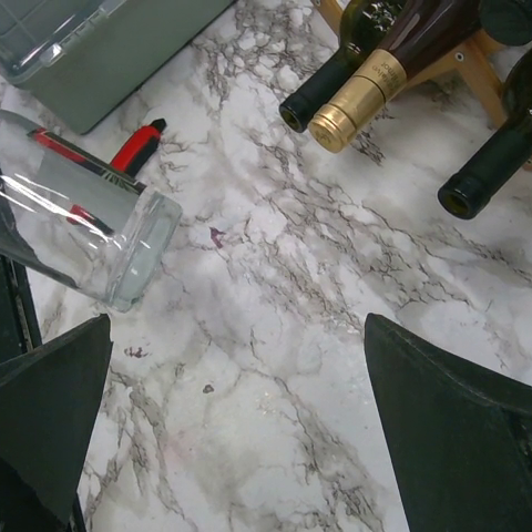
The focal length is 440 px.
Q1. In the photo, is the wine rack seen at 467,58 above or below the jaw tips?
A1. In the photo, the wine rack seen at 467,58 is above the jaw tips.

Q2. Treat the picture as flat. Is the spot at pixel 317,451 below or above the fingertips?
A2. In the picture, the spot at pixel 317,451 is below the fingertips.

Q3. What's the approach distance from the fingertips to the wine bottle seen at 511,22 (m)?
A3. 0.119 m more.

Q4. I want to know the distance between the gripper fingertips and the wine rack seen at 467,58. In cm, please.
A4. Around 30.3 cm, I'd say.

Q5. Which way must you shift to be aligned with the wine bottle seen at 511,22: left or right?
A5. It's right for the wine bottle seen at 511,22.

